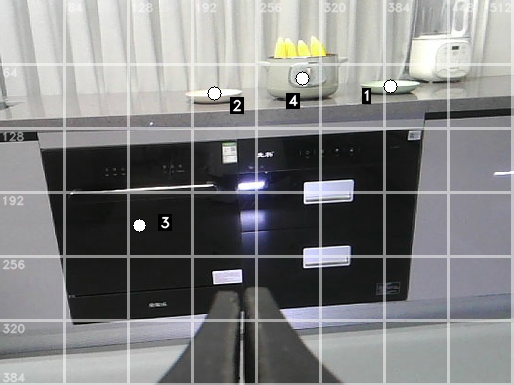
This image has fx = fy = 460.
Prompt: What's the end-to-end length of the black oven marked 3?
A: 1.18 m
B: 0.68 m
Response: A: 1.18 m

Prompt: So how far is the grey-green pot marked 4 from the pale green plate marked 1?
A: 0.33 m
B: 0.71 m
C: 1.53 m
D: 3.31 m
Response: A: 0.33 m

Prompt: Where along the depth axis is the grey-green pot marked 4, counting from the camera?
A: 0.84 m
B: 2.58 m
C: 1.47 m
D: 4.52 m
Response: C: 1.47 m

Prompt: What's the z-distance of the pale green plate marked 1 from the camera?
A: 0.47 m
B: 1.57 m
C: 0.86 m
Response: B: 1.57 m

